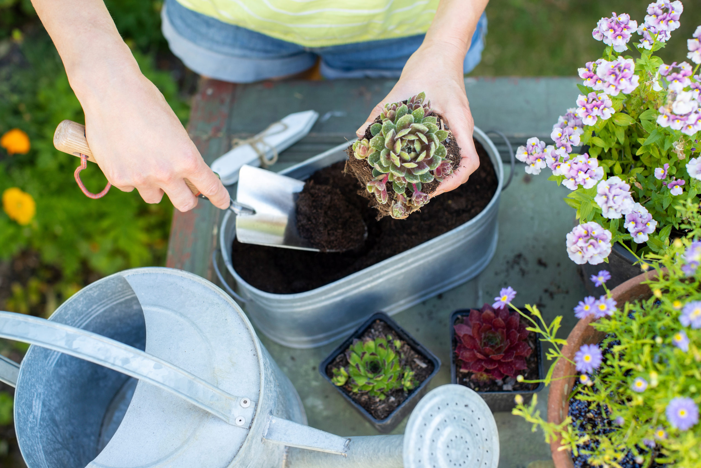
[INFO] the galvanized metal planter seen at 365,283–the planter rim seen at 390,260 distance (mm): 40
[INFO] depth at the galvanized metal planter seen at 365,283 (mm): 544
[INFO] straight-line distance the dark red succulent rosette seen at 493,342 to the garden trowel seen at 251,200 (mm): 255
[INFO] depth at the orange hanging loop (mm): 494
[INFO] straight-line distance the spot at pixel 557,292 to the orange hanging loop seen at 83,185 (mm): 461
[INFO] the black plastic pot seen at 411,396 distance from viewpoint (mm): 527
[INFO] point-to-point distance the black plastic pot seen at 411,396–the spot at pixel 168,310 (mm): 225
